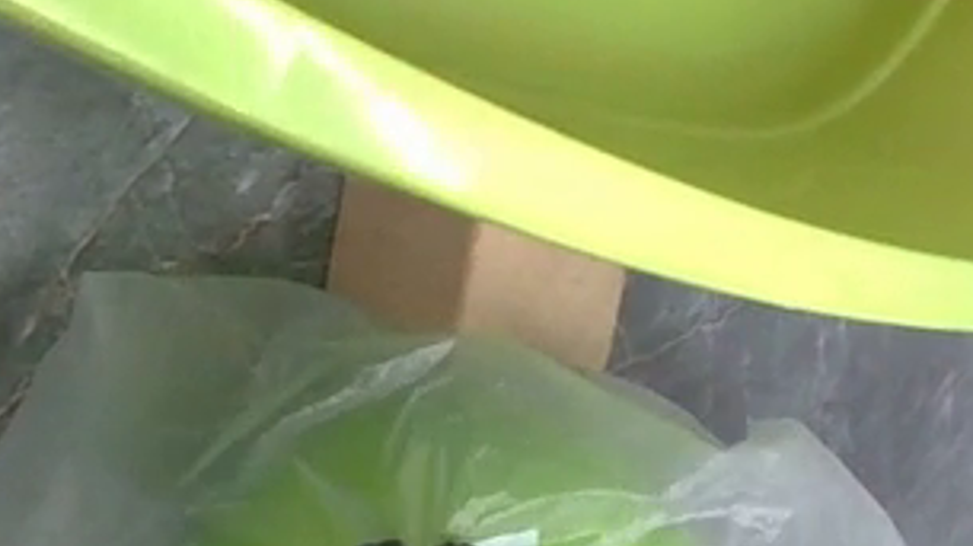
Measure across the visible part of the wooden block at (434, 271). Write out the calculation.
Real size ~ 4.1 cm
Edge pixels: (335, 238), (614, 331)
Size in the image = sqrt((614 - 335)**2 + (331 - 238)**2) = 294 px
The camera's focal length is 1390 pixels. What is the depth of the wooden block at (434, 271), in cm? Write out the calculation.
Distance = focal length * real size / size in the image = 1390 * 4.1 / 294 = 19.4 cm
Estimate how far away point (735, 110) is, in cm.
23.3
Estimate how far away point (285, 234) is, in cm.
19.2
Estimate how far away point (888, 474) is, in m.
0.318
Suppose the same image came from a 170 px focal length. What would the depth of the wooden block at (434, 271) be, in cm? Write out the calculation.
Distance = focal length * real size / size in the image = 170 * 4.1 / 294 = 2.4 cm
